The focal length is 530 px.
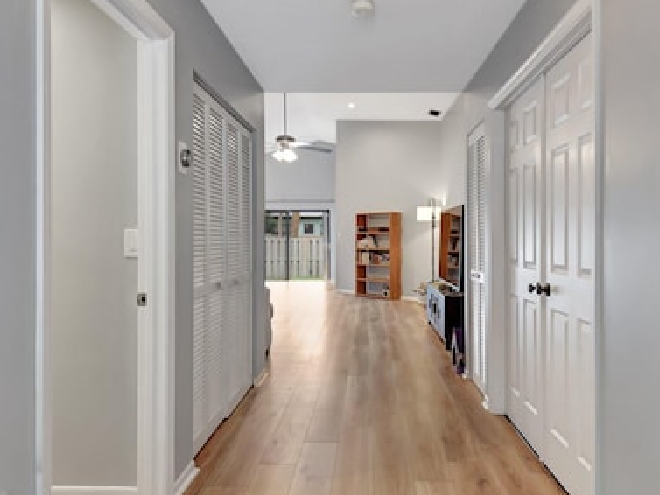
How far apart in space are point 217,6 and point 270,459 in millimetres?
2511

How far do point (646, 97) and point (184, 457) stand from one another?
252 cm

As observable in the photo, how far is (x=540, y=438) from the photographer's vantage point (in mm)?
2919

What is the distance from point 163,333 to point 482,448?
74.8 inches

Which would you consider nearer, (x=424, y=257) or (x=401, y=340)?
(x=401, y=340)

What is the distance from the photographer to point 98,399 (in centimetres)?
253

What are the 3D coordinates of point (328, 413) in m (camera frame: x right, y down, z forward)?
(0.00, 1.14, 3.72)

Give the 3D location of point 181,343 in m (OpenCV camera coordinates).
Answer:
(-0.71, 0.46, 2.65)

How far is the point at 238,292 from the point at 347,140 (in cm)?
680

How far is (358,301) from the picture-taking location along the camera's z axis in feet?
31.8

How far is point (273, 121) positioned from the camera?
34.1 ft

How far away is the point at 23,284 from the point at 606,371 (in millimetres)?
1870

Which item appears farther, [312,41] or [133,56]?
[312,41]

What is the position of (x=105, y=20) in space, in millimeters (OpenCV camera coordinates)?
(-1041, -1066, 2525)

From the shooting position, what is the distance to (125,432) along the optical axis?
2527 millimetres

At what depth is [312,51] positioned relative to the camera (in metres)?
3.69

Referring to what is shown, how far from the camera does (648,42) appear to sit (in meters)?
1.55

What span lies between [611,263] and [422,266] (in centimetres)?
817

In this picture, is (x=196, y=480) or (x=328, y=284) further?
(x=328, y=284)

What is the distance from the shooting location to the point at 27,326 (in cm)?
145

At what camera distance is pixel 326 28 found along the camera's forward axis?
10.7 feet

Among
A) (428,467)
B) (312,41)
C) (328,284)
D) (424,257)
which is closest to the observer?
(428,467)

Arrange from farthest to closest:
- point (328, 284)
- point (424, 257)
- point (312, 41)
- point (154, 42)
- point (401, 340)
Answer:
1. point (328, 284)
2. point (424, 257)
3. point (401, 340)
4. point (312, 41)
5. point (154, 42)
